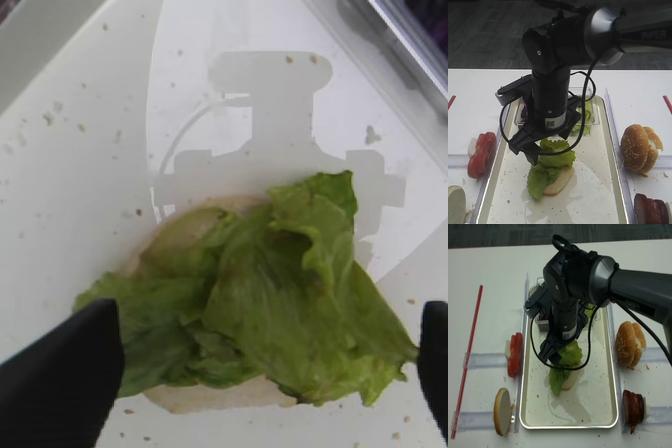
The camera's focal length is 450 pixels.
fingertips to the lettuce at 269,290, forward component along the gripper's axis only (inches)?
0.8
